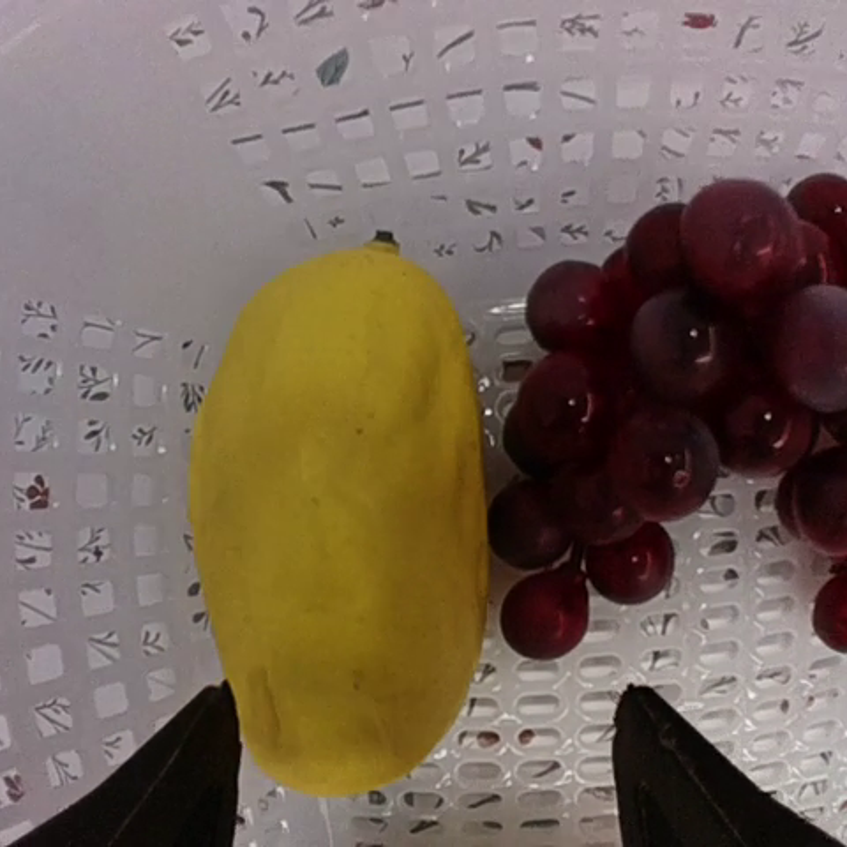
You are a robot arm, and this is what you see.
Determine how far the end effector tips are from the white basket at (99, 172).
roughly 4.5 in
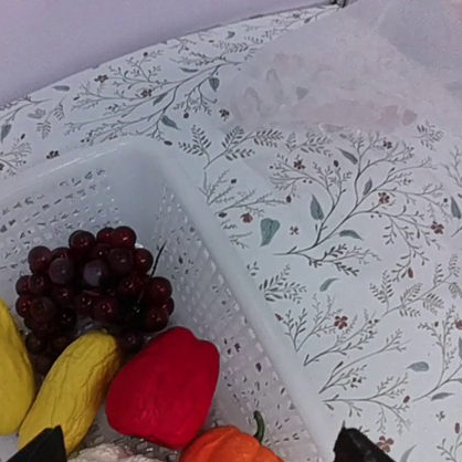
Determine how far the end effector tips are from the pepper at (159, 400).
roughly 5.8 in
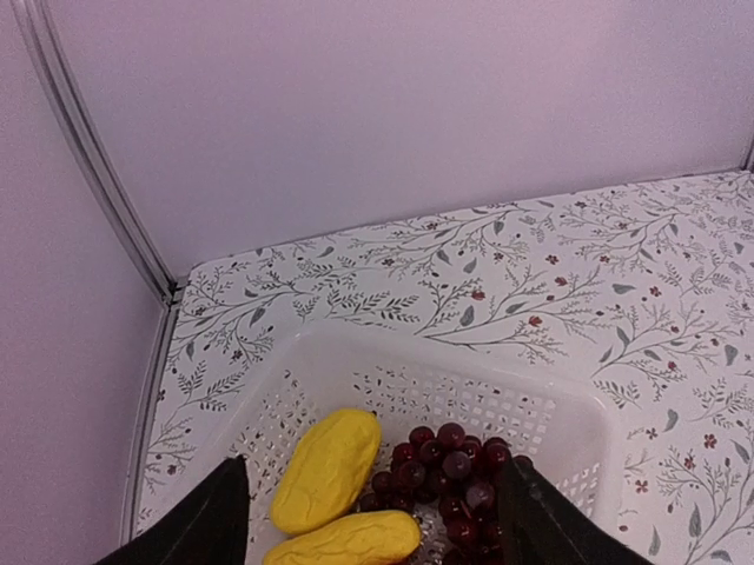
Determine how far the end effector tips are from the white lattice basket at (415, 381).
roughly 8.5 in
